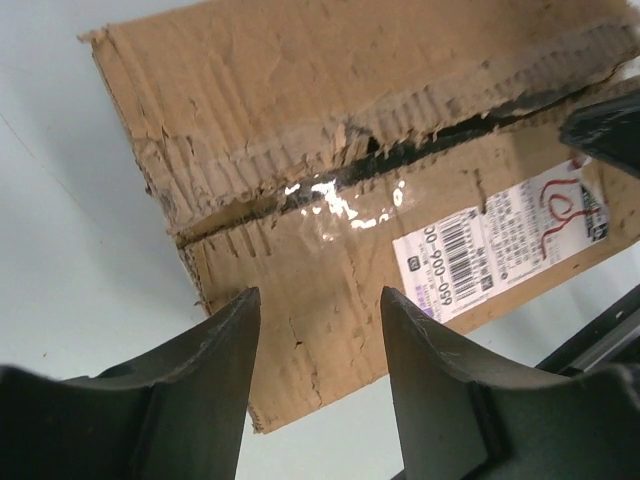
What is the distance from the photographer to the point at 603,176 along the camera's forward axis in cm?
21.2

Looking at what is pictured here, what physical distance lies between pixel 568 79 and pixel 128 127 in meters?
0.208

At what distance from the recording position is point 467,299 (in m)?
0.194

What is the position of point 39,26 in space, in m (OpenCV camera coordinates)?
(-0.229, -0.167, 0.313)

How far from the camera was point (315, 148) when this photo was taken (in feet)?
0.543

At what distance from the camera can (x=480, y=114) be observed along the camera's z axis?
188mm

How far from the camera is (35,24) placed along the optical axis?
12.27 inches

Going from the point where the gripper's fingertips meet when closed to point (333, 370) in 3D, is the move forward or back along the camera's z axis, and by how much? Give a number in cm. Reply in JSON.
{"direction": "forward", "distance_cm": 2.7}

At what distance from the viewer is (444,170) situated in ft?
0.610

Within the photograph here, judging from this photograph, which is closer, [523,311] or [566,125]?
[566,125]

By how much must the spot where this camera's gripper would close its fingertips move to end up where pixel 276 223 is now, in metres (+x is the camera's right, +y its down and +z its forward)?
(-0.019, -0.023, 0.017)

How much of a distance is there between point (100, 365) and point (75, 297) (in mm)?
60

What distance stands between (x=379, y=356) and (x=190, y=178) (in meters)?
0.114

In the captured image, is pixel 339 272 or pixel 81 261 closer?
pixel 339 272

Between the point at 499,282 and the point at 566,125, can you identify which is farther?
the point at 499,282

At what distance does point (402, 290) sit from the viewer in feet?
0.604

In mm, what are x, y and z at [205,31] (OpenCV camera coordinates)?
(-51, -86, 165)

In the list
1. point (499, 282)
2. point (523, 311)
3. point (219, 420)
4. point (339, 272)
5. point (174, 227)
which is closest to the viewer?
point (219, 420)

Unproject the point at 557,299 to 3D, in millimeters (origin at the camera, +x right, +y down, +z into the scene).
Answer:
(257, 70, 434)

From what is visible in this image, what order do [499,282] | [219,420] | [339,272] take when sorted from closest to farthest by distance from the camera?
[219,420]
[339,272]
[499,282]

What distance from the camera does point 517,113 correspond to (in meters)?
0.193

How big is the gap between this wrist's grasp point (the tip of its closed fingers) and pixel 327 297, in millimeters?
26

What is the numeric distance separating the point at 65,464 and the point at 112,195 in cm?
32.2

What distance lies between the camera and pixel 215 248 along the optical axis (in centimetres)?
15.7

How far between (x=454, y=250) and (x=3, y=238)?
337 millimetres

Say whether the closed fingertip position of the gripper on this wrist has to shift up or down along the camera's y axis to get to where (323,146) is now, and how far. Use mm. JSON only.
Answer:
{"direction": "up", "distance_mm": 56}

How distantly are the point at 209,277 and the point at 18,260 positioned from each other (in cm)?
24.9
